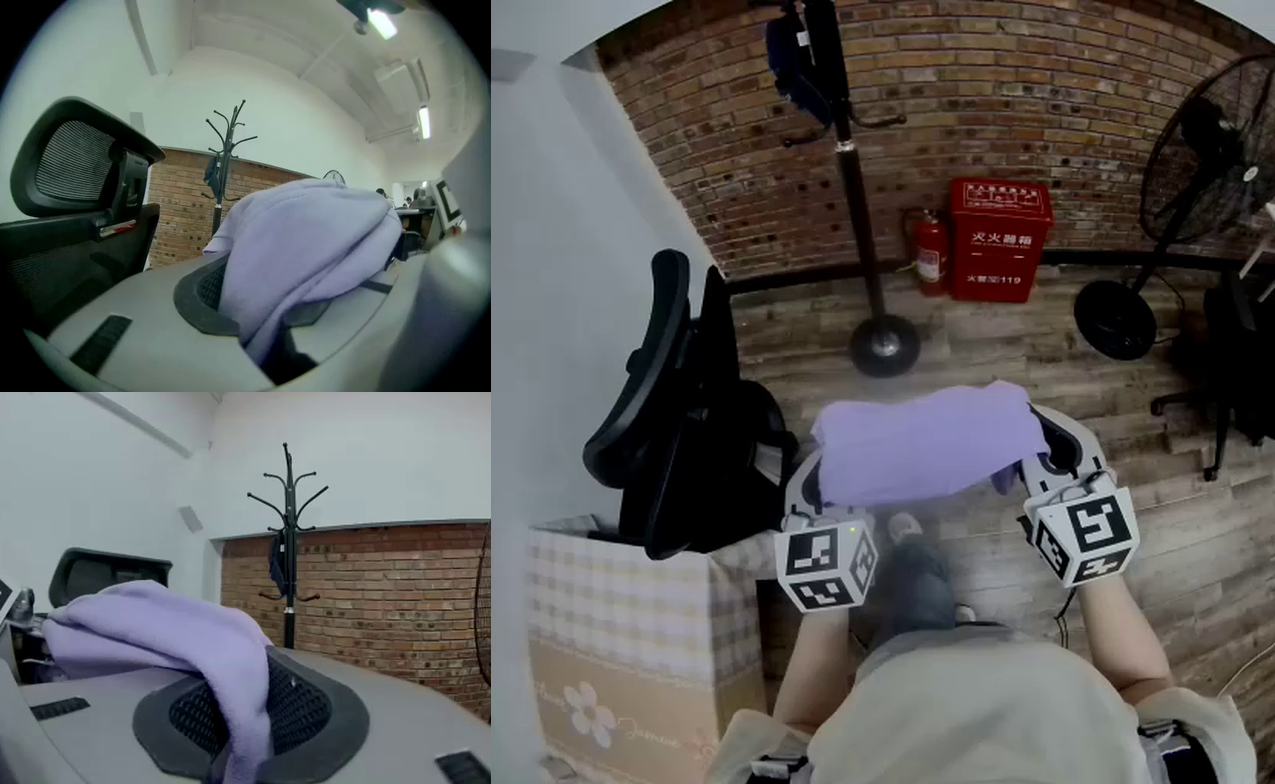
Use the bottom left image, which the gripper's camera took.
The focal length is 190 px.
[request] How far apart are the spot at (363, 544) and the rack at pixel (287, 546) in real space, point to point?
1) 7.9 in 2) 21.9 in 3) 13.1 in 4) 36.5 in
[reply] 2) 21.9 in
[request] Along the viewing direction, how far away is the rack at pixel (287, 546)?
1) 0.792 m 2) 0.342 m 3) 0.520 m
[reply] 1) 0.792 m
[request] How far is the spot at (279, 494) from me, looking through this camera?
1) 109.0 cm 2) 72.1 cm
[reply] 1) 109.0 cm
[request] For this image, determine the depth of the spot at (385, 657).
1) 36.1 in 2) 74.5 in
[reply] 1) 36.1 in
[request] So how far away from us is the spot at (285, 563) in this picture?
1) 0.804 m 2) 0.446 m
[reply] 1) 0.804 m
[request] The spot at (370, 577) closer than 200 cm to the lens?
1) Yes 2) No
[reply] 1) Yes
